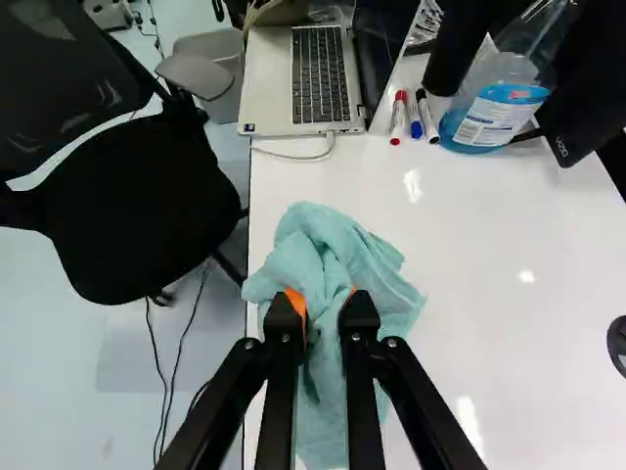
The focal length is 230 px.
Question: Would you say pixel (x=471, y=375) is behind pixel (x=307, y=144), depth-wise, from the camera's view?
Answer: nope

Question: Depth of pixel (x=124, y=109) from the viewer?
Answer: 65.5cm

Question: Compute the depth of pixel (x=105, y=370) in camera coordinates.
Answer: 97.9cm

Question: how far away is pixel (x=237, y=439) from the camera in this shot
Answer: 89.0cm

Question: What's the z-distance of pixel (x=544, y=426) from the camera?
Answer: 25.2cm

